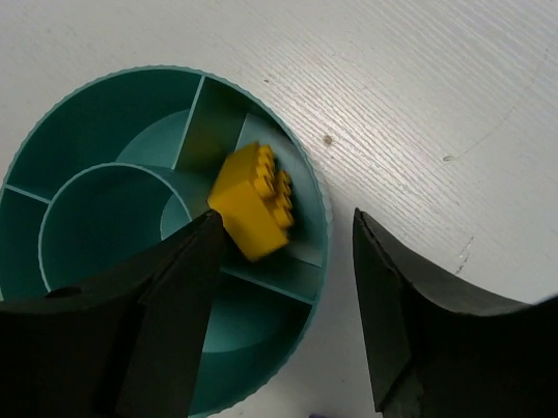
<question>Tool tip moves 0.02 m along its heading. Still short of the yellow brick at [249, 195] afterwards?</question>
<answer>No.</answer>
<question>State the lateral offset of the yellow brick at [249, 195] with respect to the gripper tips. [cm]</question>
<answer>1.4 to the left</answer>
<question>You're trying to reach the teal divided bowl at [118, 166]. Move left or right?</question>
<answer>left</answer>
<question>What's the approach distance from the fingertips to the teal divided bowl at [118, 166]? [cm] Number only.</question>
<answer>1.4</answer>
